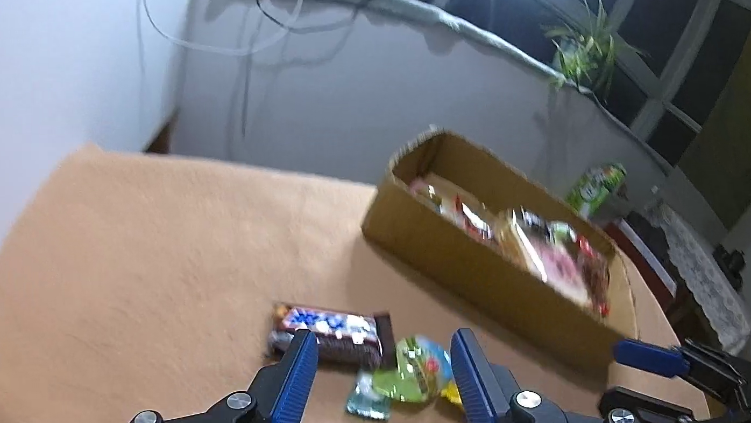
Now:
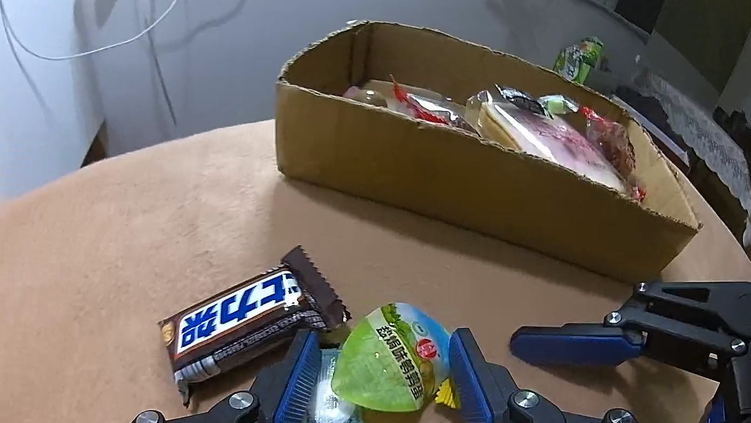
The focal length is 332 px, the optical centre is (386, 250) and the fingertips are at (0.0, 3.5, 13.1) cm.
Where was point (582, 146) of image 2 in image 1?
[570, 269]
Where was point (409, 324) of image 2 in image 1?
[422, 349]
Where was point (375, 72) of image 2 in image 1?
[436, 166]
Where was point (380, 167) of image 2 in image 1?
[434, 254]
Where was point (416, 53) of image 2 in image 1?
[470, 164]
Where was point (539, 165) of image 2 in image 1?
[533, 281]
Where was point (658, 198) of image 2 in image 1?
[617, 315]
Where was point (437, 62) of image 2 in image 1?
[483, 175]
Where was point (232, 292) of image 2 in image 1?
[332, 311]
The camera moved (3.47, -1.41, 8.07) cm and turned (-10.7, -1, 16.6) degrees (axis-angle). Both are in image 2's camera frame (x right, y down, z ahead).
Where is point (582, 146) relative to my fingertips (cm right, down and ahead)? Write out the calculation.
In image 1: (570, 269)
Lens distortion: too large to triangulate
Depth by eye ≈ 20.0 cm
Right of the camera ≈ 14.2 cm
Down from the camera ≈ -7.5 cm
Offset = (right, down, depth) - fingertips = (14.2, -7.5, 20.0) - (0.0, 3.5, 13.1) = (14.2, -11.0, 6.9) cm
Between the fingers? no
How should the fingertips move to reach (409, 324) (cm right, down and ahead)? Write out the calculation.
In image 1: (422, 349)
Lens distortion: too large to triangulate
Depth by eye ≈ 11.7 cm
Right of the camera = (x - centre x) * depth / focal length = (409 - 386) * 11.7 / 332 = 0.8 cm
Down from the camera = (y - centre y) * depth / focal length = (324 - 250) * 11.7 / 332 = 2.6 cm
Offset = (right, down, depth) - fingertips = (0.8, 2.6, 11.7) - (0.0, 3.5, 13.1) = (0.8, -0.9, -1.4) cm
Between the fingers? maybe
